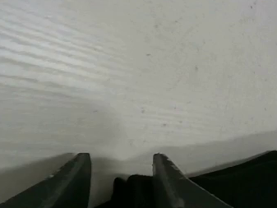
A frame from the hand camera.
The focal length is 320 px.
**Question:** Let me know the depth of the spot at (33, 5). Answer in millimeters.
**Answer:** 132 millimeters

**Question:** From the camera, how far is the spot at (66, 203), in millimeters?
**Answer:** 99 millimeters

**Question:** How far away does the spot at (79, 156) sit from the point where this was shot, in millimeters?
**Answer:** 138 millimeters

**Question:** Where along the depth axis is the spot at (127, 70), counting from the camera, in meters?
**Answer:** 0.167 meters

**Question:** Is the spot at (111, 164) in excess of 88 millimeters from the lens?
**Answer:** Yes

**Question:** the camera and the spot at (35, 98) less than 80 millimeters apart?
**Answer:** No

